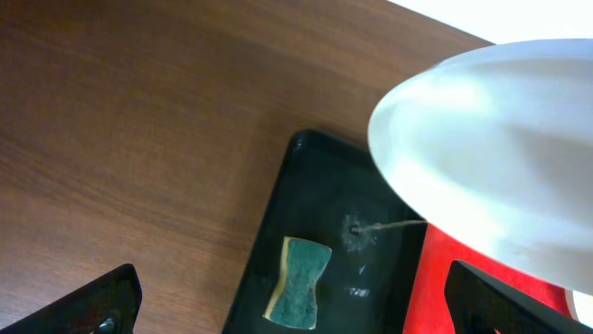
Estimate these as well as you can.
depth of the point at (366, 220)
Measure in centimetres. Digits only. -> 39.7
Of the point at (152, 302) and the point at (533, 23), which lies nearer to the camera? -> point at (152, 302)
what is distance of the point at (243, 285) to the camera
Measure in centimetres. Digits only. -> 35.0
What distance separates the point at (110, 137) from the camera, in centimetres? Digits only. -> 37.0
